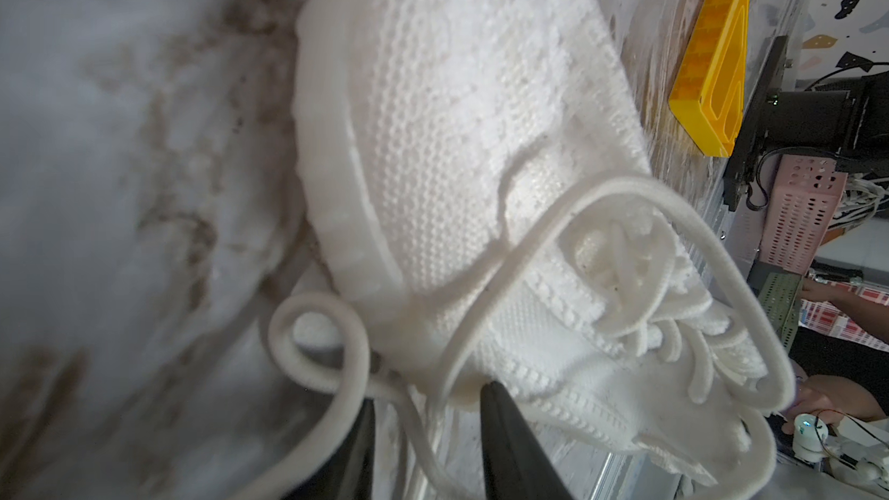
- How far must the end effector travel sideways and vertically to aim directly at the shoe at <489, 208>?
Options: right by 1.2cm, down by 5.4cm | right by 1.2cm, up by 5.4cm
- right by 1.2cm, up by 5.4cm
